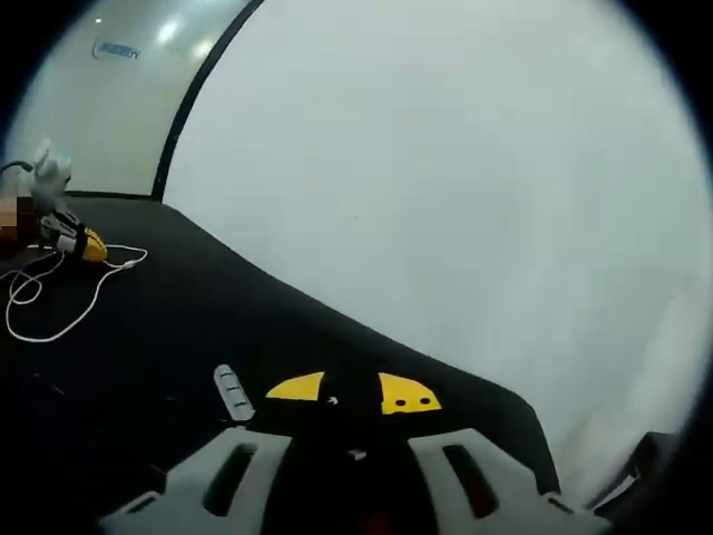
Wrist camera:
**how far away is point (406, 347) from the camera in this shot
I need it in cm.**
35.2 centimetres

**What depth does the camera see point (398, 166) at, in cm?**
34.5 centimetres

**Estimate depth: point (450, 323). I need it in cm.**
33.1 centimetres

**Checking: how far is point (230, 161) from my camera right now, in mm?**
491 millimetres

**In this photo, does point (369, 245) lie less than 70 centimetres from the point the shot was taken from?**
yes

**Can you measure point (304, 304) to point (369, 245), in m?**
0.142 metres

